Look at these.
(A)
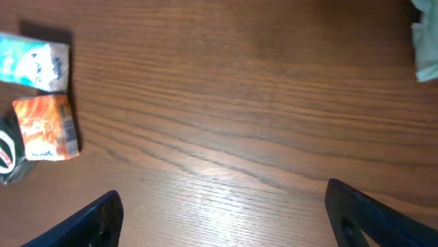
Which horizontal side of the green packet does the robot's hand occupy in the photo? right
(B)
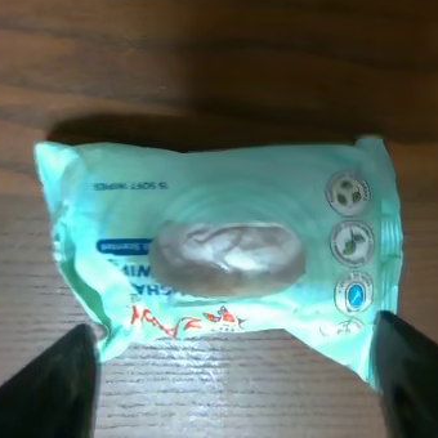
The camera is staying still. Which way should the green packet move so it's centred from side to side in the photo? left
